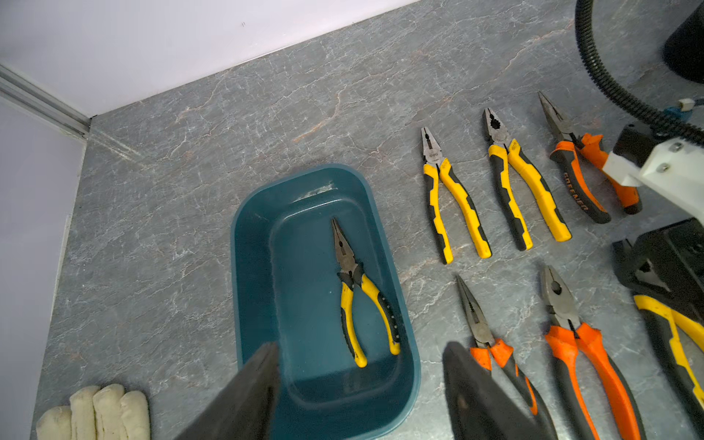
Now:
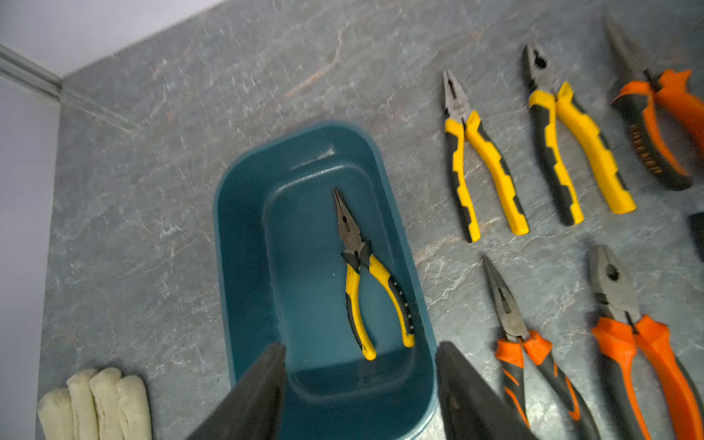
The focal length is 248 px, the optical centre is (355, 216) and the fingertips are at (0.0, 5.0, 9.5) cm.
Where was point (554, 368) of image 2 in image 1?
[515, 369]
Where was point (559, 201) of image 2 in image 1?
[514, 231]
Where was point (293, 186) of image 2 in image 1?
[296, 216]
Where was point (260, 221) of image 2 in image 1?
[267, 245]
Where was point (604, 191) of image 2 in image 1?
[548, 223]
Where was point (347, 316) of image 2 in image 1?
[342, 328]
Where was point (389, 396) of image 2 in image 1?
[376, 401]
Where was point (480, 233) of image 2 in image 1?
[453, 256]
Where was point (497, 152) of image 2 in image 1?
[464, 191]
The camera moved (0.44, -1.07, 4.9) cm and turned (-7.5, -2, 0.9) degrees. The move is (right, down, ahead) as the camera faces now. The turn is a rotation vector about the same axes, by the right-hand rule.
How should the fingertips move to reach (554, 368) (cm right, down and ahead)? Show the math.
In image 1: (515, 369)
Lens distortion: small
Without the rotation = (515, 369) rotated by (7.5, 2, -0.9) degrees = (518, 328)
Disparity in y = 328 - 368 = -40 px
Pixels from centre = 328 - 216 = 112 px
Depth = (focal length · move down - pixels from centre · move ahead) / disparity = (248 · (-1.07) - 112 · 4.9) / (-40) = (-265.36 - 548.8) / (-40) = -814.16 / (-40) = 20.4 cm
Right of the camera ≈ 16.5 cm
Down from the camera ≈ 11.8 cm
From the fingertips = (right, down, depth) - fingertips = (16.5, 11.8, 20.4) - (0.0, 5.0, 9.5) = (16.5, 6.8, 10.9) cm
If I closed now, would that point be between the fingertips? no
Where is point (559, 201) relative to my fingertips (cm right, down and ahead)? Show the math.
In image 1: (514, 231)
Lens distortion: small
Without the rotation = (514, 231) rotated by (7.5, 2, -0.9) degrees = (527, 196)
Disparity in x = 527 - 559 = -32 px
Pixels from centre = 527 - 355 = 172 px
Depth = (focal length · move right - pixels from centre · move ahead) / disparity = (248 · 0.44 - 172 · 4.9) / (-32) = (109.12 - 842.8) / (-32) = -733.68 / (-32) = 22.9 cm
Right of the camera ≈ 19.0 cm
Down from the camera ≈ -1.3 cm
From the fingertips = (right, down, depth) - fingertips = (19.0, -1.3, 22.9) - (0.0, 5.0, 9.5) = (19.0, -6.3, 13.4) cm
If I closed now, would that point be between the fingertips? no
